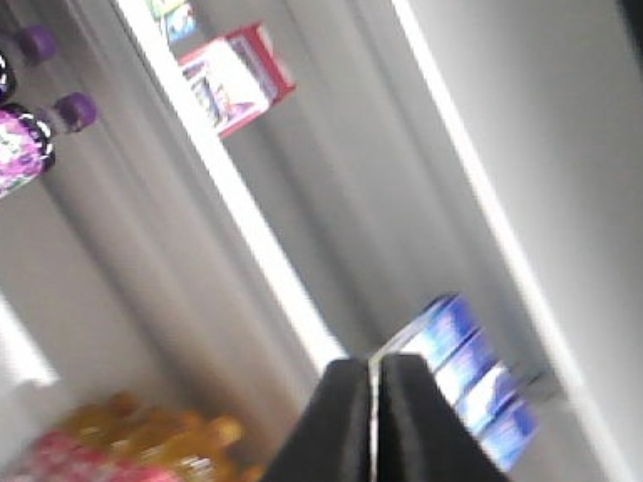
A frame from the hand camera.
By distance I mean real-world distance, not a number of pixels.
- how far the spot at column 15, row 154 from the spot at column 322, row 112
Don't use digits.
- Forty-five centimetres
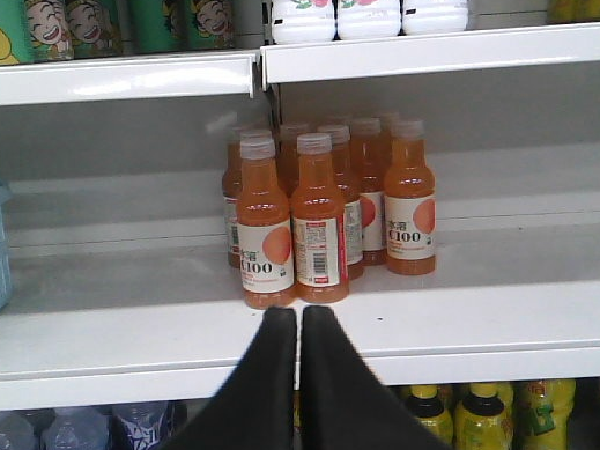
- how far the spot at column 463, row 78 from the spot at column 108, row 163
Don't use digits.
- Fifty-four centimetres
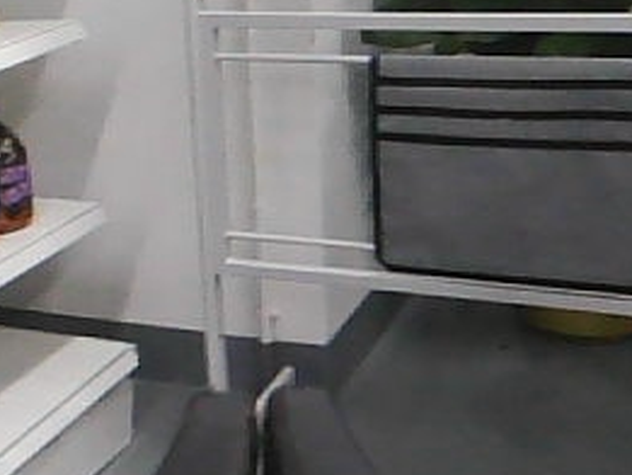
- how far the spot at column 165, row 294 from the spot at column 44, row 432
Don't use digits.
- Forty-six centimetres
